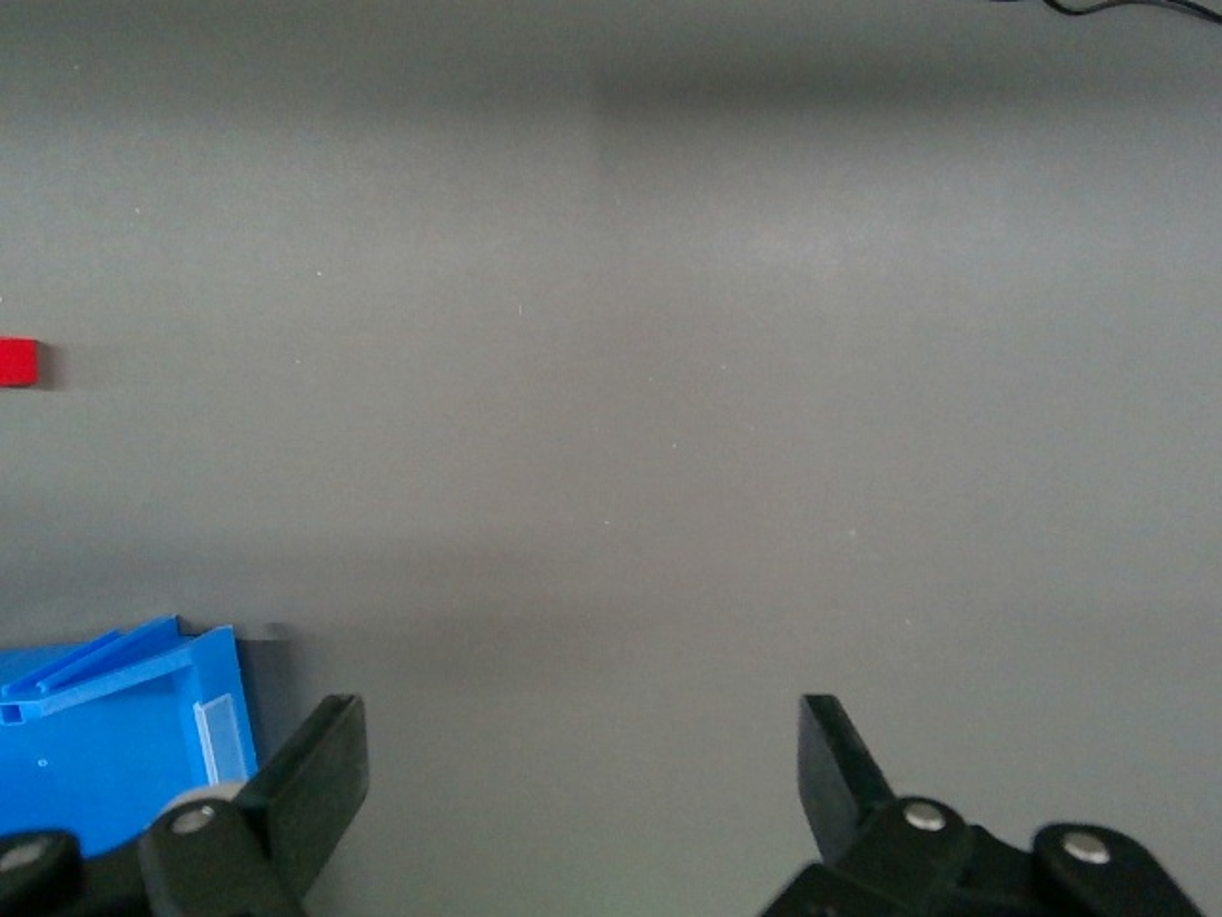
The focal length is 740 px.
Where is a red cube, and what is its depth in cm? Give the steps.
Position in the image: (20, 352)
Edges: (19, 339), (19, 386)
Apparent size = 386 - 339 = 47 px
Physical size ≈ 3.8 cm
Distance = focal length · physical size / apparent size = 740 · 3.8 / 47 = 59.8 cm
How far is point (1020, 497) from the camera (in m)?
0.57
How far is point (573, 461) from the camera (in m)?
0.58
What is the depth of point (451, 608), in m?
0.60
